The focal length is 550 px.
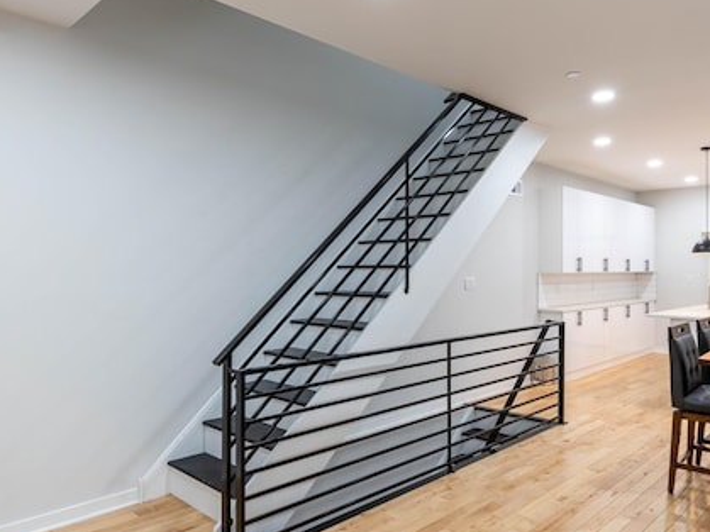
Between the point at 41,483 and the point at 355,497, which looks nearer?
the point at 41,483

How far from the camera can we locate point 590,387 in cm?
617

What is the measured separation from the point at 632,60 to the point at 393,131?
81.6 inches

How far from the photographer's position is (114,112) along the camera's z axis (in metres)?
3.33

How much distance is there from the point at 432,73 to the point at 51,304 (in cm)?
268

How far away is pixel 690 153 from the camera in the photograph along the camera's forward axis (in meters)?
5.82

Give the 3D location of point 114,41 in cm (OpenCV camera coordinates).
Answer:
(-138, -130, 334)

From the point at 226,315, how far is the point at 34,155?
4.76 feet

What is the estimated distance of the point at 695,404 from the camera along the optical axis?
319 centimetres

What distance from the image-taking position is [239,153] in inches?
153

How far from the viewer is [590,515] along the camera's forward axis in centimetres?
302

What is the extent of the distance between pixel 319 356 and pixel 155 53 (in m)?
2.10

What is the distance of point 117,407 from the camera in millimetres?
3397

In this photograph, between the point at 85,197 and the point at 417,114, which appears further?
the point at 417,114

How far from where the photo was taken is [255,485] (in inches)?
115

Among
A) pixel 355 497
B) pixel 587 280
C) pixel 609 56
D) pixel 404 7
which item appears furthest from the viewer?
pixel 587 280

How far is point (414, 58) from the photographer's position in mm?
3447

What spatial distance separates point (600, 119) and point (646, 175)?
3.20 metres

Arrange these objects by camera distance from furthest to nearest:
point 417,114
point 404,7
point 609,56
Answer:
point 417,114, point 609,56, point 404,7

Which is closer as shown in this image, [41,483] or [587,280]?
[41,483]

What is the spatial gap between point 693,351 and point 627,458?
37.8 inches

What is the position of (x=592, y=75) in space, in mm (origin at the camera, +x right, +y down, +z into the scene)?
(1595, -1280, 3600)

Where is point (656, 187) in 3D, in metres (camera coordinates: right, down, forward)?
(4.71, -1.23, 8.29)
